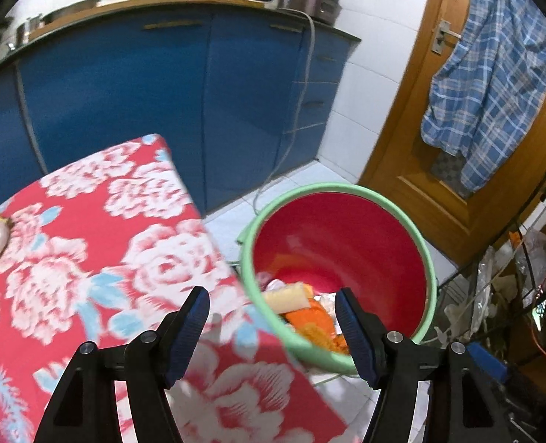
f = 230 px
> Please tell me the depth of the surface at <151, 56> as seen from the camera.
36.9 centimeters
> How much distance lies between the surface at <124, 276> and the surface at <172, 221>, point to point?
7.4 centimeters
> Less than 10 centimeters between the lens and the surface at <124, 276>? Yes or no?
no
